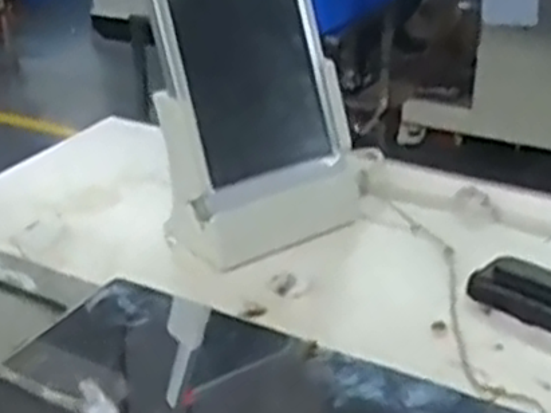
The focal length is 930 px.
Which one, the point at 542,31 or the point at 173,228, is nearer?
the point at 173,228

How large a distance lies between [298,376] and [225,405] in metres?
0.060

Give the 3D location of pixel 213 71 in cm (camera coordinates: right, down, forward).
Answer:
(-4.9, -10.7, 73.6)

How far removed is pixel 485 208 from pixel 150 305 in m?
0.328

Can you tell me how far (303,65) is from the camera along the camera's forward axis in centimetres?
79.3

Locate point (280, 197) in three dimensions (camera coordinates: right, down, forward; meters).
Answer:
(0.004, -0.007, 0.771)

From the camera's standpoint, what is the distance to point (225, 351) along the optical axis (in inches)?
24.57

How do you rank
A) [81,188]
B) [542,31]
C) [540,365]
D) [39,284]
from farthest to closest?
[542,31] → [81,188] → [39,284] → [540,365]

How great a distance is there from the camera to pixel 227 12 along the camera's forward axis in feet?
2.415

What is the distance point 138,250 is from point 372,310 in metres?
0.202

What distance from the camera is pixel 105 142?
95.5cm

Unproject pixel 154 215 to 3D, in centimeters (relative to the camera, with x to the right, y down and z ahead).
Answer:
(-10.7, 0.8, 81.7)

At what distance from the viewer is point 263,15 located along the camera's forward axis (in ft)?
2.506

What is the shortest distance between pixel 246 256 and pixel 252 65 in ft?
0.517

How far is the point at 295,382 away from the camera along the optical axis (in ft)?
1.965

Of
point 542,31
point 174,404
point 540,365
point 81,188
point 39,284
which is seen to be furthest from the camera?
point 542,31

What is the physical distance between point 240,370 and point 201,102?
0.227m

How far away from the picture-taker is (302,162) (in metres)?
0.791

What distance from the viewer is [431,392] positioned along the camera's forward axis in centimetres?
58.5

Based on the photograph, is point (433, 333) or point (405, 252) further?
point (405, 252)

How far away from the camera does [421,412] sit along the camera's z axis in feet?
1.859

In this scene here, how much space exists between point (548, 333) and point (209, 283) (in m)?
0.254

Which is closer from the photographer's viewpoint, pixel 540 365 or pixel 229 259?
pixel 540 365
